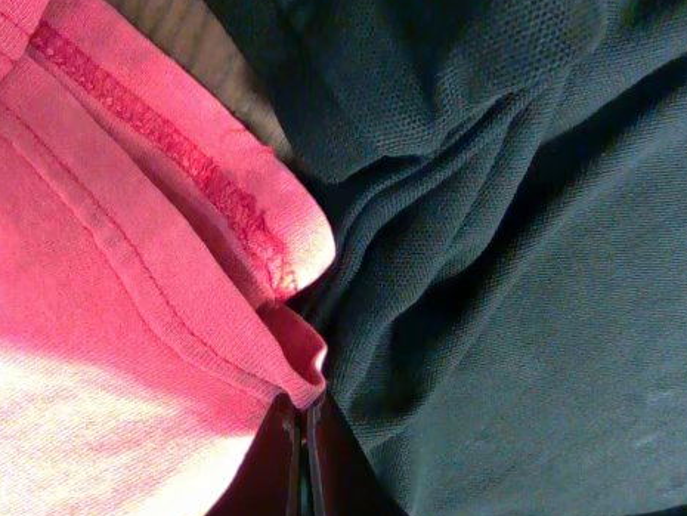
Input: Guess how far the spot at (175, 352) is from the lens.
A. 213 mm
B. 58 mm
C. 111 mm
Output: C.
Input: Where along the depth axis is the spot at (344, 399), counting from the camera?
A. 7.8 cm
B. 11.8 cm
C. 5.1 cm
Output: B.
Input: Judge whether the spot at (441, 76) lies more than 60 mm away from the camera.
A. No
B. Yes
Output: B.
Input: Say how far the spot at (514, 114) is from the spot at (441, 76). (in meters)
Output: 0.022 m.
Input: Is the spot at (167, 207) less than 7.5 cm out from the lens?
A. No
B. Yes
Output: A.
